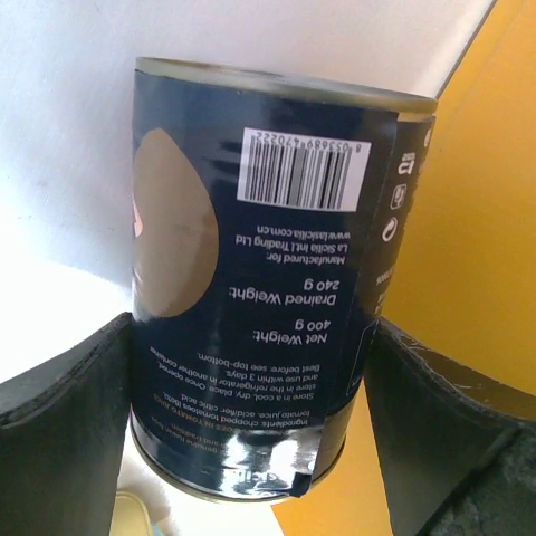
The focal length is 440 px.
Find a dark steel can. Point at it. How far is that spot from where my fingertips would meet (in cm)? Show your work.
Where the fingertips would meet: pixel (250, 323), depth ~ 14.9 cm
Dark steel can: pixel (274, 181), depth ~ 7.9 cm
Ahead = object depth - fingertip depth = 7.9 - 14.9 = -7.0 cm
Right of the fingertips ~ 0.5 cm
Down from the fingertips ~ -3.4 cm
Straight-line distance = sqrt(ahead**2 + right**2 + down**2) = sqrt((-7.0)**2 + 0.5**2 + (-3.4)**2) = 7.8 cm
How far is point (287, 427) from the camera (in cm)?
10.6
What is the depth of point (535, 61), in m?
0.143
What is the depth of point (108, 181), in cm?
14.1
